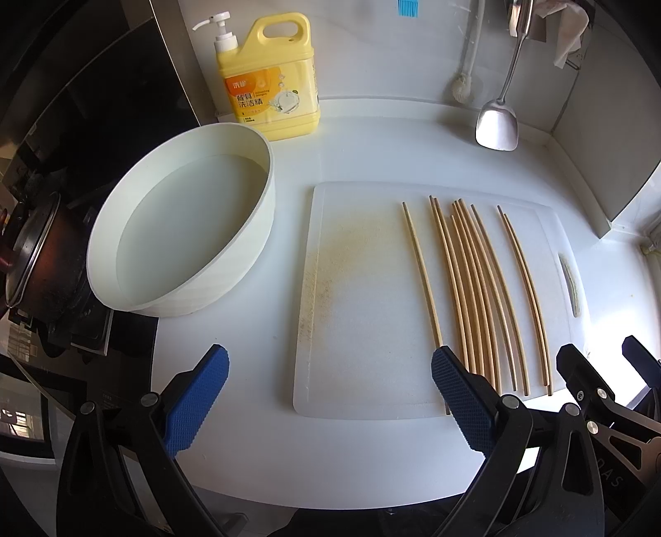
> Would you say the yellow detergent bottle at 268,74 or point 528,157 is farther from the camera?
Point 528,157
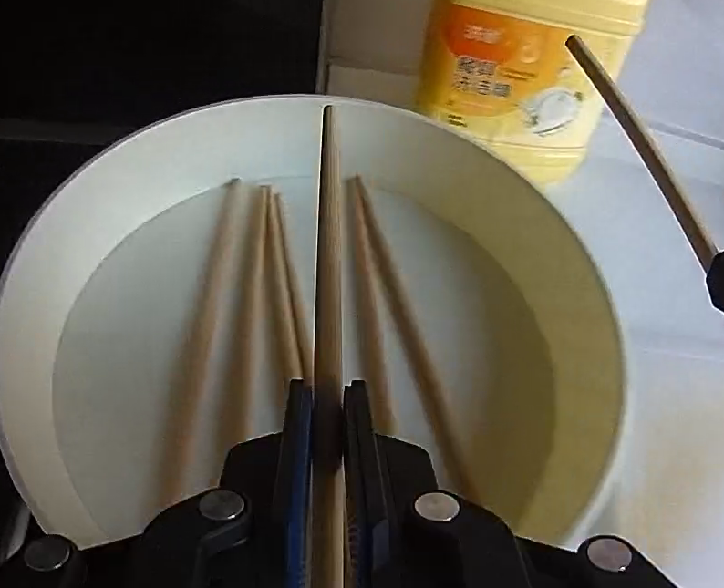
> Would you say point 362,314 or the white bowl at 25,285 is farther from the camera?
Point 362,314
